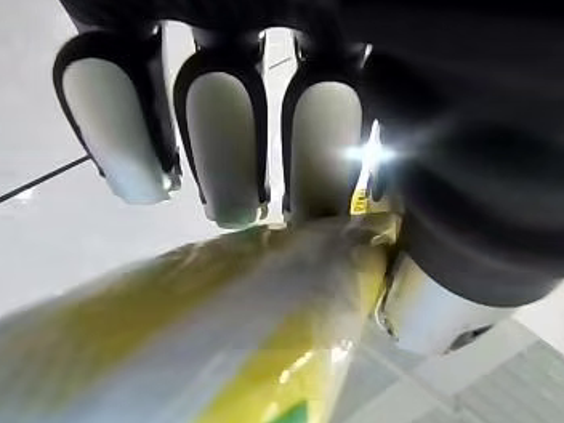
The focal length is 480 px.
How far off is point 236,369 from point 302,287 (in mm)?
24

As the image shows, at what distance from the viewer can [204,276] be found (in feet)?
0.30

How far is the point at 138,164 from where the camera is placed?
0.11 metres

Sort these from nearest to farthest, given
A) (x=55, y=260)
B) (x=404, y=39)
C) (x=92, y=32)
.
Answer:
1. (x=404, y=39)
2. (x=92, y=32)
3. (x=55, y=260)

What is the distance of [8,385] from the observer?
0.07 metres

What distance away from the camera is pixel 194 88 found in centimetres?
9.5

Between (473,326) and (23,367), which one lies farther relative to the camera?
(473,326)

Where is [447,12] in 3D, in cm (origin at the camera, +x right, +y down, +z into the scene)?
(1.9, -2.3, 5.7)

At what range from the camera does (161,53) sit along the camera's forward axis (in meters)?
0.09

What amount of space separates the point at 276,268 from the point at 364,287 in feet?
0.06

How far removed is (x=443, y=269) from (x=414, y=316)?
2.3 centimetres

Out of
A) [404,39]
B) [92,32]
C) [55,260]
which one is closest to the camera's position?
[404,39]

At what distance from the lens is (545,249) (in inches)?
3.01

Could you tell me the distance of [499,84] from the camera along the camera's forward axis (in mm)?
59

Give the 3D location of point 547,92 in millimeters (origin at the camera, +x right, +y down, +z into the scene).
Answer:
(32, -14, 57)

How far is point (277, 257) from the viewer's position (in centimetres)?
10.0

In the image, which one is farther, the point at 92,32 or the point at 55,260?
the point at 55,260

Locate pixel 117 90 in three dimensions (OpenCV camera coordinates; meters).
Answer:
(-0.030, -0.022, 0.090)

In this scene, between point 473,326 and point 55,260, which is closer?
point 473,326

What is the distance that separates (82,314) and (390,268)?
64 millimetres

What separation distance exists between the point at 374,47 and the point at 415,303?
59 mm

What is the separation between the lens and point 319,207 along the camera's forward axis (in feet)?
0.39

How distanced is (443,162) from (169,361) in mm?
51
